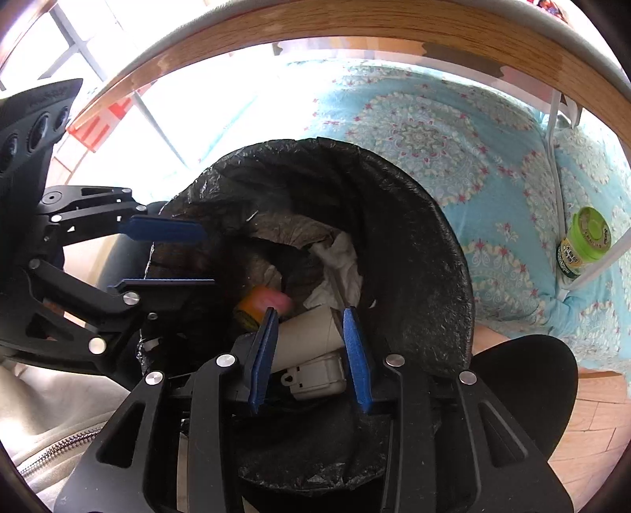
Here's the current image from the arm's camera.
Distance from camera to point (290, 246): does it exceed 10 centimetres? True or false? True.
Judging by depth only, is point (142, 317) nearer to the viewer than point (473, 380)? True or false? False.
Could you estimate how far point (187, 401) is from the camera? 6.2 centimetres.
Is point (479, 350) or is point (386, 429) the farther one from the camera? Point (479, 350).
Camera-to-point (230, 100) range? 51.3 centimetres.
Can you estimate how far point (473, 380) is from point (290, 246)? 22.9 centimetres.
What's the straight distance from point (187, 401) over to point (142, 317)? 4.5 centimetres.
